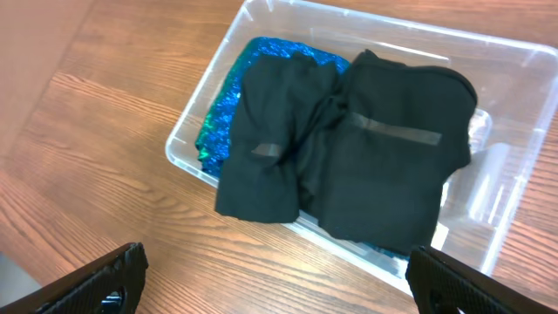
**Question:** What depth does the camera see the spot at (101, 160) at in centimeters? No need to be exact.
**Answer:** I'd say 61 cm.

**Question:** camera to the spot at (32, 143) distance pls
[centimeters] No need to be exact.
**Answer:** That's 70 cm.

**Question:** Which one is more distant from the lens: the spot at (350, 100) or the spot at (66, 108)?
**Answer:** It's the spot at (66, 108).

**Question:** Range to the spot at (447, 98) in centimeters? No need to be exact.
**Answer:** That's 29 cm.

**Question:** Tell me if the spot at (104, 142) is beyond 150 cm from the camera. Answer yes or no.
**Answer:** No.

**Question:** Please report the distance between the lens and the spot at (449, 231). [centimeters] No need to be exact.
**Answer:** About 35 cm.

